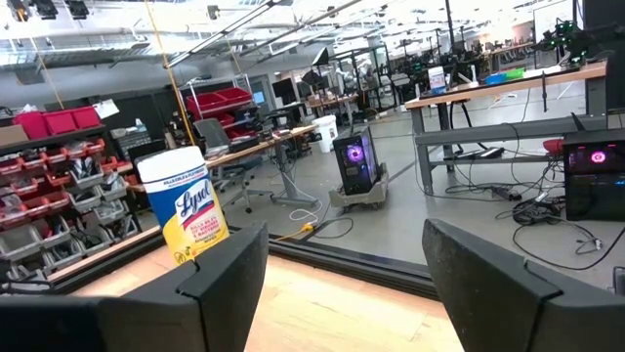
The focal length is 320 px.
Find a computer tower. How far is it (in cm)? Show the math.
Position in the image: (354, 150)
Opposite edges: (351, 134), (364, 192)
Span in pixels = √((364 − 351)² + (192 − 134)²) = 59 px
Actual span ≈ 48.6 cm
Distance = focal length × actual span / span in pixels = 320 × 48.6 / 59 = 263.6 cm
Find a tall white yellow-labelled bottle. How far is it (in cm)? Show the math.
Position in the image: (174, 174)
Opposite edges: (155, 213), (213, 191)
Span in pixels = √((213 − 155)² + (213 − 191)²) = 62 px
Actual span ≈ 9.9 cm
Distance = focal length × actual span / span in pixels = 320 × 9.9 / 62 = 51.1 cm
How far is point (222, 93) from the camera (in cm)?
479.0
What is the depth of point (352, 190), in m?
2.63
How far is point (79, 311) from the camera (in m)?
0.04
